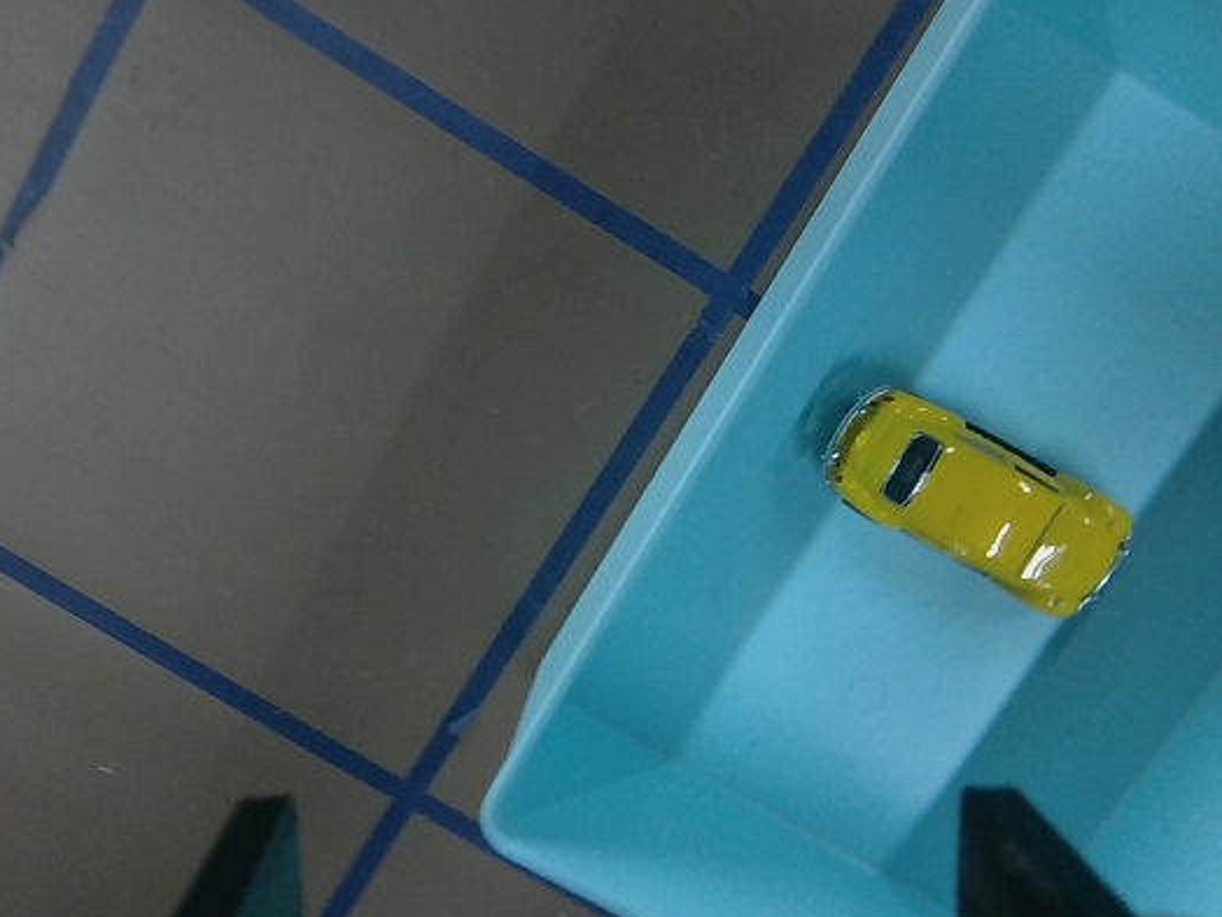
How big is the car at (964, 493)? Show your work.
Actual size ≈ 10.6 cm
Edge pixels: (838, 425), (1111, 573)
Size in the image = sqrt((1111 - 838)^2 + (573 - 425)^2) = 311 px
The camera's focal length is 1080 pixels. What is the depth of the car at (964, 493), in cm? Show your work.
Depth = focal length * actual size / size in the image = 1080 * 10.6 / 311 = 36.8 cm
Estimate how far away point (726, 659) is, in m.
0.418
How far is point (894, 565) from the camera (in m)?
0.407
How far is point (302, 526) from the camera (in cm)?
42.5
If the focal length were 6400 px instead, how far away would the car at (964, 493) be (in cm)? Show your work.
Depth = focal length * actual size / size in the image = 6400 * 10.6 / 311 = 218.1 cm
